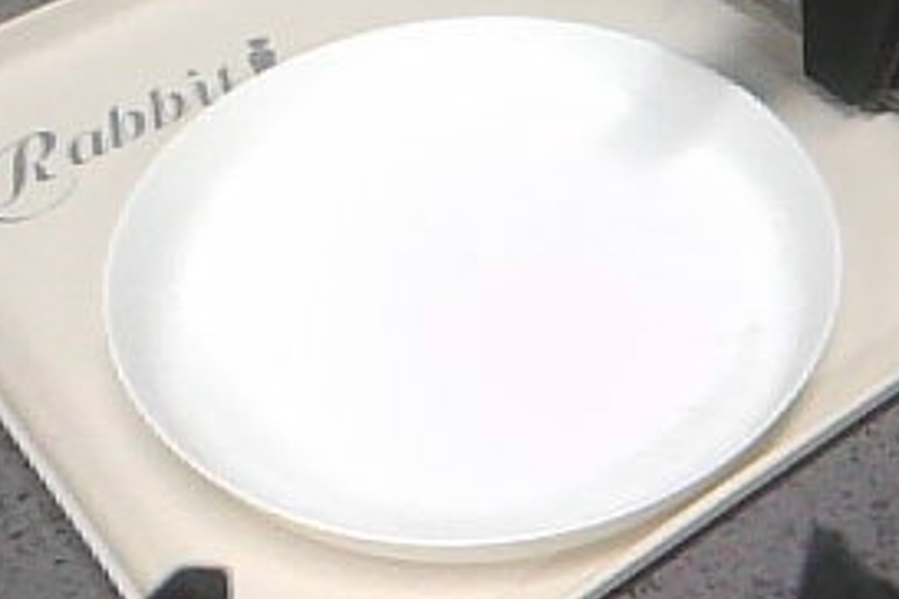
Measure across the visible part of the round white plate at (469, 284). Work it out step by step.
True size ≈ 18.0 cm
Opposite edges: (107, 287), (838, 287)
Apparent size = 838 − 107 = 731 px
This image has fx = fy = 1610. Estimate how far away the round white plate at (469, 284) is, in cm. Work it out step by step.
Distance = focal length × true size ÷ apparent size = 1610 × 18.0 ÷ 731 = 39.6 cm
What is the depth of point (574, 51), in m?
0.459
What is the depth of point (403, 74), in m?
0.459
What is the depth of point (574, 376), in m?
0.391
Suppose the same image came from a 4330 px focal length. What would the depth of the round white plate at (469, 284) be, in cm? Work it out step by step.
Distance = focal length × true size ÷ apparent size = 4330 × 18.0 ÷ 731 = 106.6 cm
